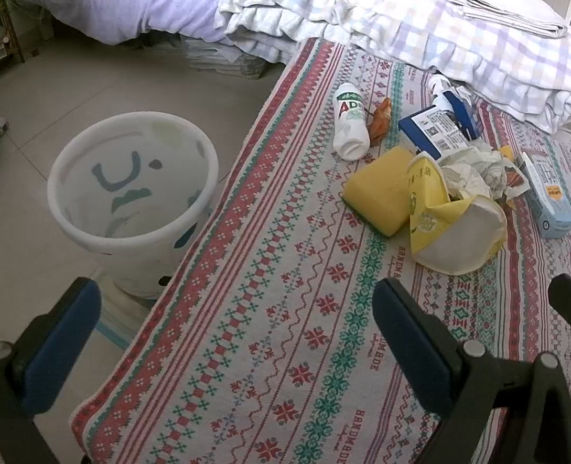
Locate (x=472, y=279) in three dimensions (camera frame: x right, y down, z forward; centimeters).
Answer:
(16.9, 4.7, 25.4)

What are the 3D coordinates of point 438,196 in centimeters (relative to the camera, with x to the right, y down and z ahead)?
(10.5, -2.1, 20.1)

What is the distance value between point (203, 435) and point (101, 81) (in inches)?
44.14

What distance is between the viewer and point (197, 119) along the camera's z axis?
79.8 cm

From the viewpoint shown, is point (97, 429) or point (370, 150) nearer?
point (97, 429)

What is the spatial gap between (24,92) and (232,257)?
122.1 centimetres

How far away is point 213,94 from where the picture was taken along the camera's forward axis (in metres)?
0.871

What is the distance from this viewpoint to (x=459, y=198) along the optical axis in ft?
0.769

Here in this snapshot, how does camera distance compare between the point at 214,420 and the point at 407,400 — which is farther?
the point at 407,400

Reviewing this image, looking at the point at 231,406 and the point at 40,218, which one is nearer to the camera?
the point at 231,406

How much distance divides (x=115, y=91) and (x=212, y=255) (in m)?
0.897

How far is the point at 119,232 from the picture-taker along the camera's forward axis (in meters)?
0.424

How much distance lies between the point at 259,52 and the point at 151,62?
60.7 cm

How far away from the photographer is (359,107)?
1.023 ft

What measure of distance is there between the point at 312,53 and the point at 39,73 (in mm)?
1199

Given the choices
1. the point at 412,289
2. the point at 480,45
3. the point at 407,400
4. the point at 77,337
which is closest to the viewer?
the point at 77,337

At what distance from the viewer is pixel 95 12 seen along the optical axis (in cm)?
74.5

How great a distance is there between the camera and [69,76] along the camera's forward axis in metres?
0.896

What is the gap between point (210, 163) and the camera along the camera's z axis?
309 mm

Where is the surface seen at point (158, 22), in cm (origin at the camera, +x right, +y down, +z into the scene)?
(-32.2, -54.7, 66.9)

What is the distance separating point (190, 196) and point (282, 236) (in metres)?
0.218

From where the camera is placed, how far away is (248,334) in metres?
0.212

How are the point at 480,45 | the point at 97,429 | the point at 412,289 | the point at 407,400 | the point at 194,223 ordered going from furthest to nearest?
the point at 480,45 → the point at 194,223 → the point at 412,289 → the point at 407,400 → the point at 97,429
